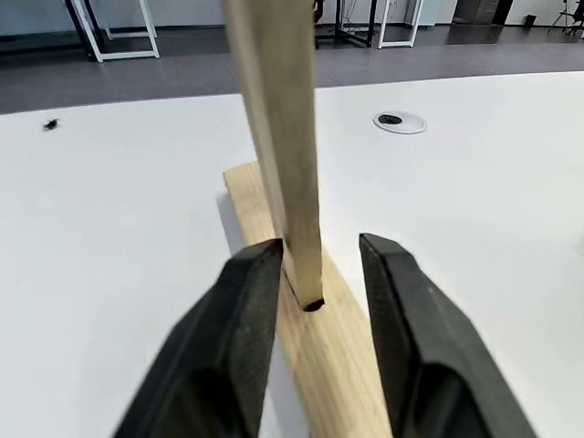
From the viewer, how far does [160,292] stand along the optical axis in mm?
171

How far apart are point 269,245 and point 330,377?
0.063 m

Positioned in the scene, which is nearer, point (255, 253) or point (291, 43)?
point (291, 43)

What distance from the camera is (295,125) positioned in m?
0.064

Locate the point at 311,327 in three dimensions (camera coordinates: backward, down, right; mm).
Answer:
(-126, 43, 4)

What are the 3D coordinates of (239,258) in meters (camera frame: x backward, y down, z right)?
(-0.078, 0.007, -0.018)

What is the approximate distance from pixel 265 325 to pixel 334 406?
0.055 m

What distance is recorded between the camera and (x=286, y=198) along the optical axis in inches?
3.16

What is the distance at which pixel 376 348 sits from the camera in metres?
0.081

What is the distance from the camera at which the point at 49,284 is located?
172 mm

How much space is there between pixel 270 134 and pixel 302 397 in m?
0.098

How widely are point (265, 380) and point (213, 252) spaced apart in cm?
13.2

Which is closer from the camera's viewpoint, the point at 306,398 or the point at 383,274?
the point at 383,274

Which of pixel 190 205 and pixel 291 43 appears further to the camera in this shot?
pixel 190 205

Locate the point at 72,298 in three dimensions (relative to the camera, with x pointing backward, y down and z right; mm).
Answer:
(-166, 39, -138)

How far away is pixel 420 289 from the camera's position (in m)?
0.065

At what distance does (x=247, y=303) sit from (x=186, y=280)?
130mm

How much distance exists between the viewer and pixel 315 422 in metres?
0.102

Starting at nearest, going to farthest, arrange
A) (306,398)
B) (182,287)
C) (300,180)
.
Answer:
(300,180) → (306,398) → (182,287)

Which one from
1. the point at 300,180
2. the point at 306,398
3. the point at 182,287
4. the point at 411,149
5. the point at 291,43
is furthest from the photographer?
the point at 411,149

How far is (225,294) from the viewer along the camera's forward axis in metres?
0.064

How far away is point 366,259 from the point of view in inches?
3.50
